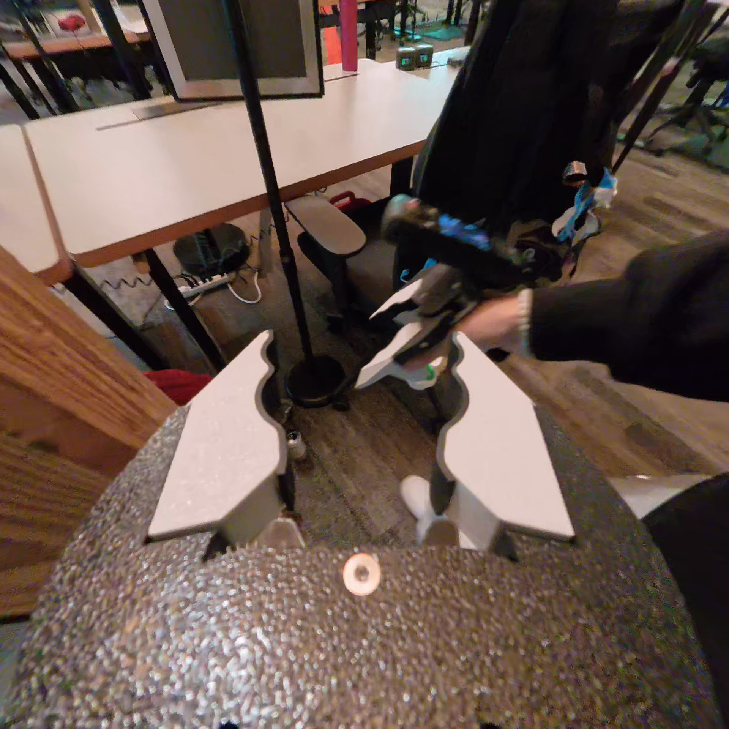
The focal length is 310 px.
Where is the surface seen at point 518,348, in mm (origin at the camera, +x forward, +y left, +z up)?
(281, -141, 14)

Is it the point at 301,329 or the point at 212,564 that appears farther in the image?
the point at 301,329

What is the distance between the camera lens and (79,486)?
214 millimetres

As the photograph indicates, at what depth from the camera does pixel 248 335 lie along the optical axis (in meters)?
1.377

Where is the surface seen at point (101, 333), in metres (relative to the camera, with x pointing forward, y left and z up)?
(1.350, 1.159, 0.138)

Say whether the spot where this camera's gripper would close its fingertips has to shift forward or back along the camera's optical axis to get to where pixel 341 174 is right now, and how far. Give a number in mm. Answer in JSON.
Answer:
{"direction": "forward", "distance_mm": 584}

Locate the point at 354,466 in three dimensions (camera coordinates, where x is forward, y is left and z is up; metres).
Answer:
(1.051, 0.036, -0.349)

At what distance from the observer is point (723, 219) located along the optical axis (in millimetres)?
1917

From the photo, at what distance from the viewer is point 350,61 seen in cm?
115.1

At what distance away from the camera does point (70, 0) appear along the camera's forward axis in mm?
1391

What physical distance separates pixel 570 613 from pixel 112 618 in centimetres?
7.1

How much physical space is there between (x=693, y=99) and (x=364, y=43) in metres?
3.824

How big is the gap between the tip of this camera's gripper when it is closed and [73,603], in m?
0.125

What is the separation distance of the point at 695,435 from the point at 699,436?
0.014 meters

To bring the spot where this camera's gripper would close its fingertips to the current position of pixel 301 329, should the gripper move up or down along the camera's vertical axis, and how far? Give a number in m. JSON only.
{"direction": "up", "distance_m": 0.097}

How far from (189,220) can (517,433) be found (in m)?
0.718

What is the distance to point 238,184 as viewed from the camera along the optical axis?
2.226 ft

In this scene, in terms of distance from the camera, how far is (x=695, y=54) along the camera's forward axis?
2.174 m

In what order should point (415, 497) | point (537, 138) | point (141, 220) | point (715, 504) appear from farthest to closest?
point (415, 497) > point (141, 220) > point (537, 138) > point (715, 504)

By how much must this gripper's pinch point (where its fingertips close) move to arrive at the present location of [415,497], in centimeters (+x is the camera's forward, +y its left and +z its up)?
(79.1, -15.6, -42.6)

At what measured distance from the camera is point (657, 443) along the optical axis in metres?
1.118

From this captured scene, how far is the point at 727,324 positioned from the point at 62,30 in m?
2.578

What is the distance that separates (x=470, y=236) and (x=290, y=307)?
1321 mm

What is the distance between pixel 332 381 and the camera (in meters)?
1.205

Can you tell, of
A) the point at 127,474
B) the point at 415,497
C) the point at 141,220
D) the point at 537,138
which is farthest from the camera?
the point at 415,497

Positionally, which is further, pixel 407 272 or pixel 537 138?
pixel 407 272

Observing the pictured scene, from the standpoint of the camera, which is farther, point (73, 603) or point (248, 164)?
point (248, 164)
